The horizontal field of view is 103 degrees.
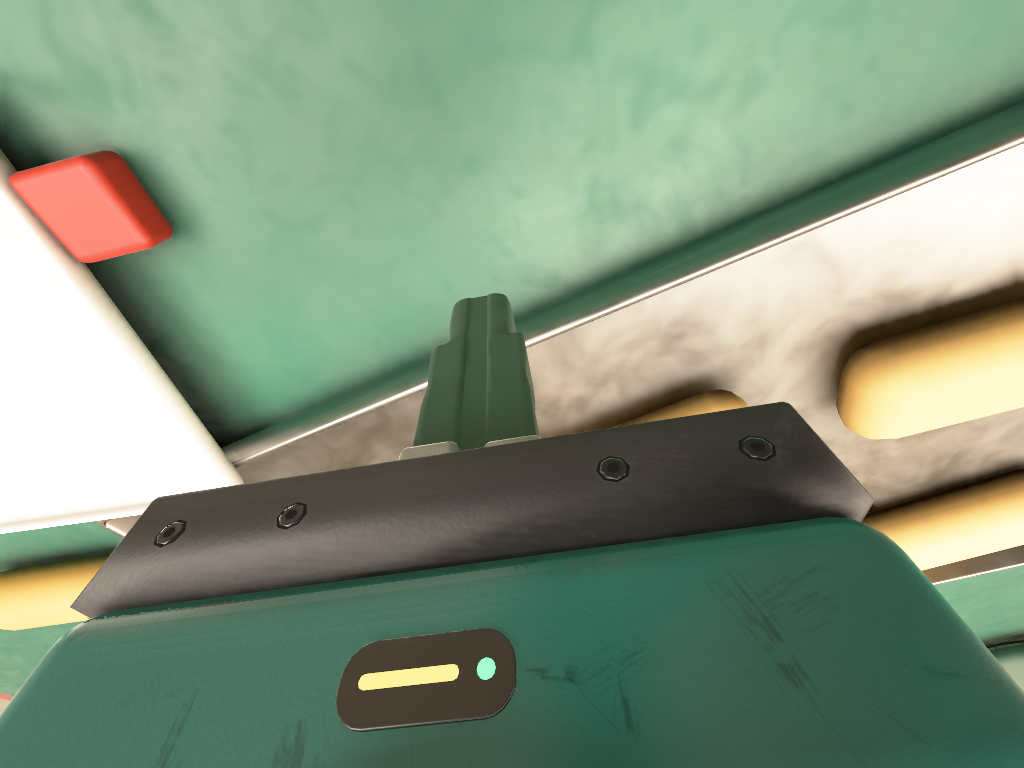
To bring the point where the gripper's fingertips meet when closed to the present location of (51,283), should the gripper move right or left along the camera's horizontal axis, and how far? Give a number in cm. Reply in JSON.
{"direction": "left", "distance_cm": 27.4}

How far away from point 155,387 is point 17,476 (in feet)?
0.620

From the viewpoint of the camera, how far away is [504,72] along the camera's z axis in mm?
217

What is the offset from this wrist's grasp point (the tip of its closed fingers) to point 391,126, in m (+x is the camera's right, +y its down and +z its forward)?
(-0.058, -0.122, 0.079)

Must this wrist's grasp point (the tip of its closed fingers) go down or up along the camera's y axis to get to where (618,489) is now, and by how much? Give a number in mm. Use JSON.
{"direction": "down", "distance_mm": 39}

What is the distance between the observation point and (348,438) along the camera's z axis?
364 millimetres

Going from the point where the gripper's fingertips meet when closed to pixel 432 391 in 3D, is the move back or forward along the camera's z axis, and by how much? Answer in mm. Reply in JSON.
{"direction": "back", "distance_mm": 46}

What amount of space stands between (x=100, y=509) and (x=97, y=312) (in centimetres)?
21.0

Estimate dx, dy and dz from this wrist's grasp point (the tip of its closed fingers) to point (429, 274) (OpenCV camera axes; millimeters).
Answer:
(-48, -53, 133)

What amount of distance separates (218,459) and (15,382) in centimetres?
13.8

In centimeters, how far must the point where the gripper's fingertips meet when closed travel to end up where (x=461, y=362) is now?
4.3

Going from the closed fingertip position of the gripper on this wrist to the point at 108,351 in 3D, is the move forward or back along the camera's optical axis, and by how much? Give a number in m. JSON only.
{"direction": "forward", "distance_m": 0.124}

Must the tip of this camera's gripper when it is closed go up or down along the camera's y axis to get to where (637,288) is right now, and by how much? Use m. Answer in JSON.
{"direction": "up", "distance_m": 0.039}

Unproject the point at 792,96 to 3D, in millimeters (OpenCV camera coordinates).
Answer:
(160, -164, 231)

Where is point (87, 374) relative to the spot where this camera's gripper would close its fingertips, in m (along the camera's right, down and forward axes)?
(-0.288, 0.017, 0.134)

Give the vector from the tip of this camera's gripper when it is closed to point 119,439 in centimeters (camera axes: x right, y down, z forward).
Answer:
(-29.5, 6.7, 16.5)

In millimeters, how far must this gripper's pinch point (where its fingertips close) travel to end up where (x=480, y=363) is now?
43

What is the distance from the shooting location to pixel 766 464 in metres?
0.056

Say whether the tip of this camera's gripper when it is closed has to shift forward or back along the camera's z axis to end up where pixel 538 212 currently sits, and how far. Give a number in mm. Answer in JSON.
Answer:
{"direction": "forward", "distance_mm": 112}

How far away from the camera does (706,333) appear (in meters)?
0.316
